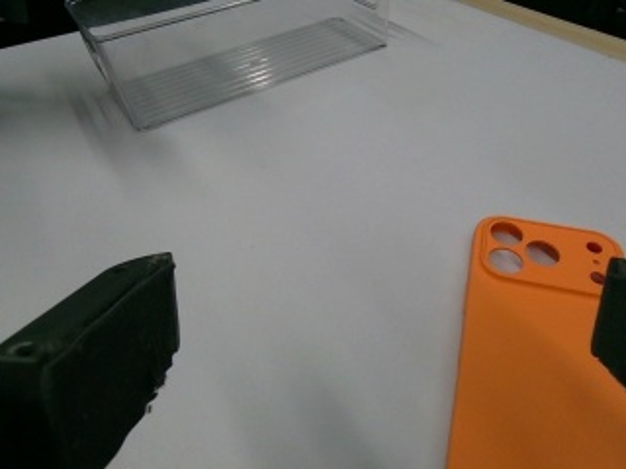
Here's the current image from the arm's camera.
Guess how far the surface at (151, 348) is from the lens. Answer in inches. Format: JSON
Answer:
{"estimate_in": 2.7}
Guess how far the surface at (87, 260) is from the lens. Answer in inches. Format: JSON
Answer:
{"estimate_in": 10.1}
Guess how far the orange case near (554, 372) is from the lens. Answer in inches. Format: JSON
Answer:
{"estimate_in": 6.6}
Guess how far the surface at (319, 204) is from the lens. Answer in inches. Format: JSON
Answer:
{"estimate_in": 10.6}
